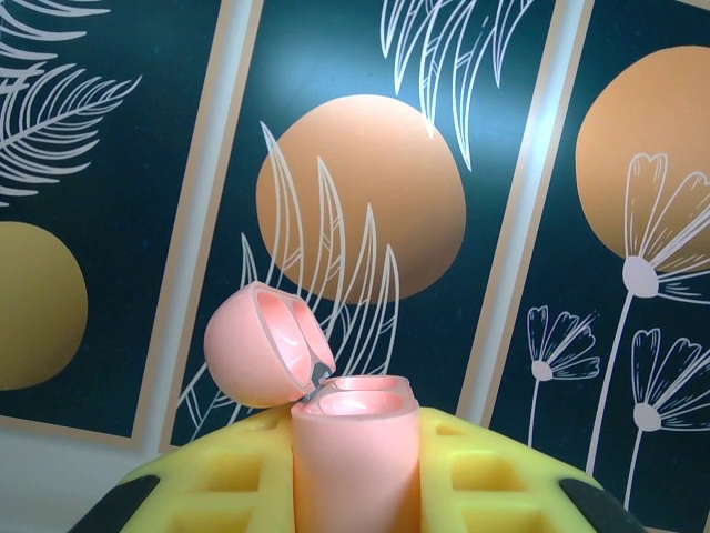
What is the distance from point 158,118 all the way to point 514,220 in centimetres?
40.1

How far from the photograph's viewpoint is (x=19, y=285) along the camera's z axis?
0.46 m

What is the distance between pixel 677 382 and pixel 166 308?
0.60 meters

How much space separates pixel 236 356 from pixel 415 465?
3.2 cm

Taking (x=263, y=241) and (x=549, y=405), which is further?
(x=549, y=405)

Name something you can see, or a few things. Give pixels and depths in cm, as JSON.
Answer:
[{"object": "coral charging case", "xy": [355, 444], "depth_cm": 6.3}]

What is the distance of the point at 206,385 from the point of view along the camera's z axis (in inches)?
18.84

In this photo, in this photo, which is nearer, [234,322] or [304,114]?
[234,322]

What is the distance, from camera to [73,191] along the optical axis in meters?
0.45

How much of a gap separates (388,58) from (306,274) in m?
0.25

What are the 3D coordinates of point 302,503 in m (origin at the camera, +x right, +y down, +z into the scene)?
(-0.008, 0.035, 0.066)

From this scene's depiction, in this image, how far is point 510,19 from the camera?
0.48 m

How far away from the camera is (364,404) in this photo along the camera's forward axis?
0.08m

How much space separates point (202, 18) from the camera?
1.479 ft

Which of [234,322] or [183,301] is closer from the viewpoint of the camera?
[234,322]

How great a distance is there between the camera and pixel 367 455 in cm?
6.3

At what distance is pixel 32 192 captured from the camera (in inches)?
17.68

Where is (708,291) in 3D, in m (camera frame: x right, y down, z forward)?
(0.428, 0.027, 0.523)
